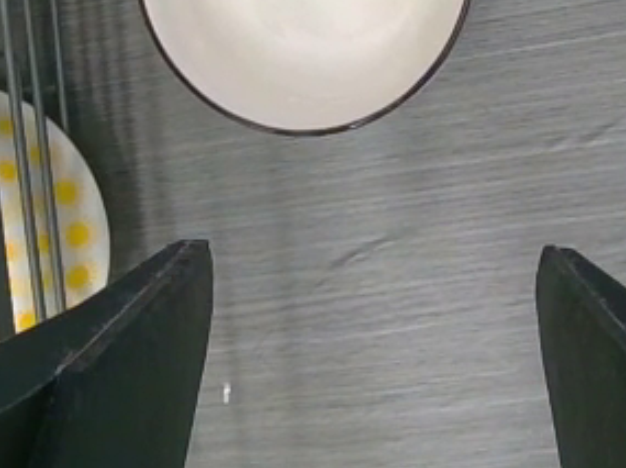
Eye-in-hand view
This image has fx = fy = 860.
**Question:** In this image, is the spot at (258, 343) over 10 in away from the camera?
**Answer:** Yep

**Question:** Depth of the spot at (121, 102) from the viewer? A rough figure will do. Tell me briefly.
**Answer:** Depth: 14 in.

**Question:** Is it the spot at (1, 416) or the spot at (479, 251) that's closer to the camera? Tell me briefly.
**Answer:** The spot at (1, 416) is the nearer one.

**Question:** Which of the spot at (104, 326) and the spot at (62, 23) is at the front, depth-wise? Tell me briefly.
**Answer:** The spot at (104, 326) is closest.

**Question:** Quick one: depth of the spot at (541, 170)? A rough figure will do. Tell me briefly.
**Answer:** Looks like 13 in.

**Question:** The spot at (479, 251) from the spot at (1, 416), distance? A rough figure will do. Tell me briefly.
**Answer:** approx 11 in

